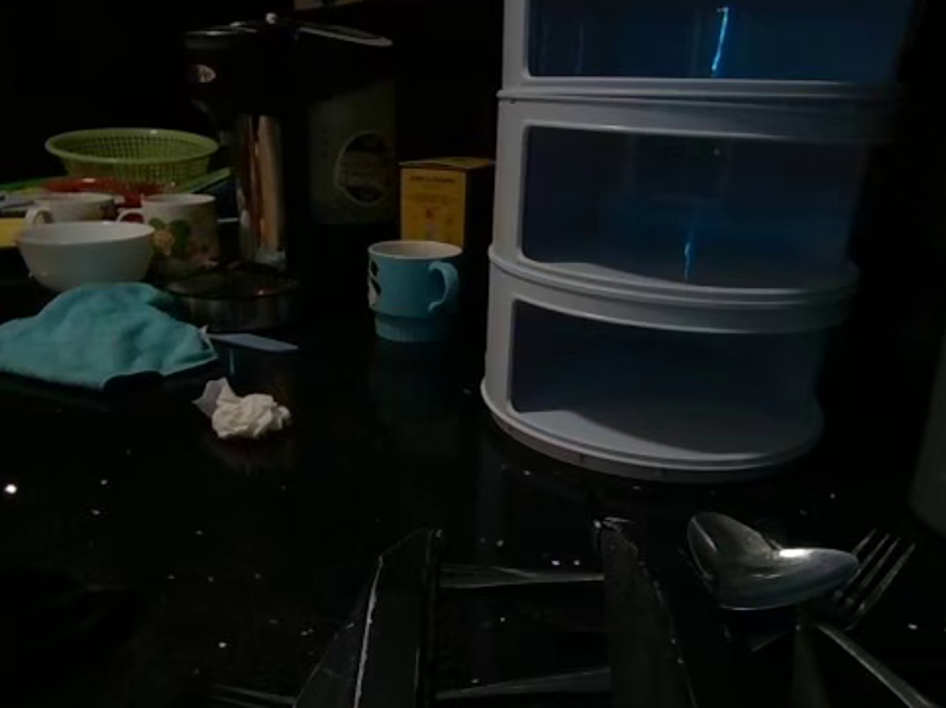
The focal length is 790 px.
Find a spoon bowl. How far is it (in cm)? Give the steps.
Location: (770, 563)
Opposite edges: (692, 552), (829, 594)
Size in pixels = √((829 - 692)² + (594 - 552)²) = 143 px
Physical size ≈ 6.0 cm
Distance = focal length × physical size / size in pixels = 790 × 6.0 / 143 = 33.1 cm
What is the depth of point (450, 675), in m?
0.302
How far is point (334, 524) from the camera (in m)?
0.407
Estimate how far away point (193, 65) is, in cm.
65.4
